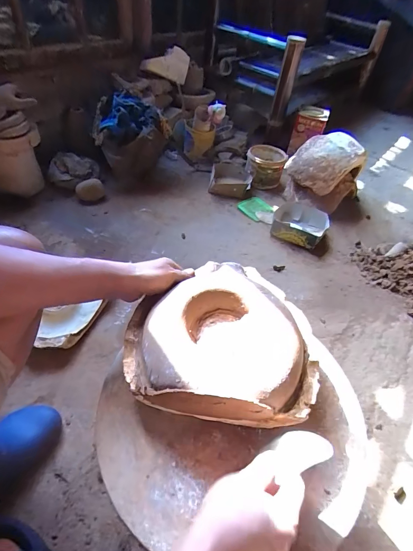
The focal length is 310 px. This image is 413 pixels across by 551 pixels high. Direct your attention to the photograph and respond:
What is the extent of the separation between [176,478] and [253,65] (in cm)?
182.9

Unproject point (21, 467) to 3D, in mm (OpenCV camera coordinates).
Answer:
(-349, 362, 589)

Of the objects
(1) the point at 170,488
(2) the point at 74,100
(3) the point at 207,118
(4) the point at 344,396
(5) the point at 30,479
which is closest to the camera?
(1) the point at 170,488

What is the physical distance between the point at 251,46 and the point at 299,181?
0.746 metres

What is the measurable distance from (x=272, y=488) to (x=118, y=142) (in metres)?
1.267

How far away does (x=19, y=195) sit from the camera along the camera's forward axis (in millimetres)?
1144

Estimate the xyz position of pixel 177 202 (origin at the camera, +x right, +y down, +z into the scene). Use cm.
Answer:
(-12.3, -31.1, 133.1)

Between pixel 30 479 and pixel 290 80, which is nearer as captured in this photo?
pixel 30 479

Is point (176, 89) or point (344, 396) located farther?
point (176, 89)

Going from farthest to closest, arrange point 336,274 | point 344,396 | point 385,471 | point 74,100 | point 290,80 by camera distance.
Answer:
1. point 290,80
2. point 74,100
3. point 336,274
4. point 385,471
5. point 344,396

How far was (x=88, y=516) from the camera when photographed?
59.2cm

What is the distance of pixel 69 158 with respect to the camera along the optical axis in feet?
4.124

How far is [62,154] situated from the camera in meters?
1.260

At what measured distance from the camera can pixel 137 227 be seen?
119.3 centimetres

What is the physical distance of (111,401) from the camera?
0.464 metres

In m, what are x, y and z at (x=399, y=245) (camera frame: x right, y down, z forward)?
(0.714, -0.113, 1.154)

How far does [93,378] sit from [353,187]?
4.268 feet

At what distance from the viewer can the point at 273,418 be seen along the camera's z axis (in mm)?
418

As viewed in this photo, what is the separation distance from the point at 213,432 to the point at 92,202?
3.484 feet

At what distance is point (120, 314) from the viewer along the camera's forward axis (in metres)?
0.902

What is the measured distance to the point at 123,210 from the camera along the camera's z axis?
123.1cm

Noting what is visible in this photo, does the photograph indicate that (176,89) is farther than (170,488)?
Yes

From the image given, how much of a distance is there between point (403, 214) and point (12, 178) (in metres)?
1.638
